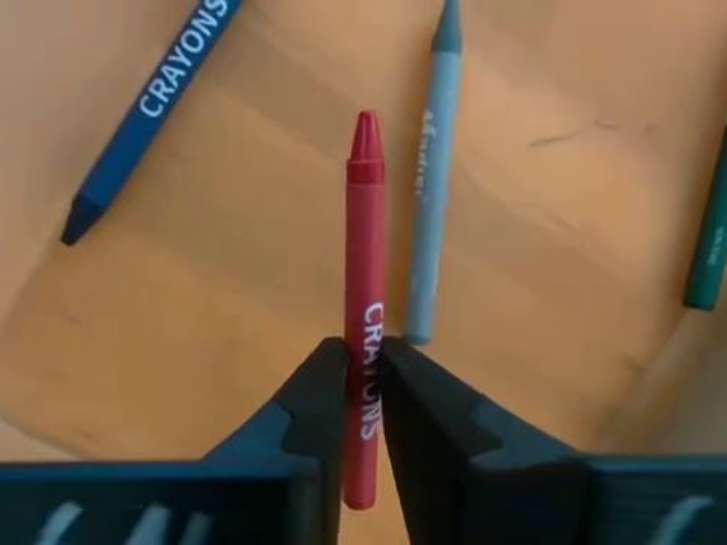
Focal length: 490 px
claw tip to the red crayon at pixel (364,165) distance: 4.2 centimeters
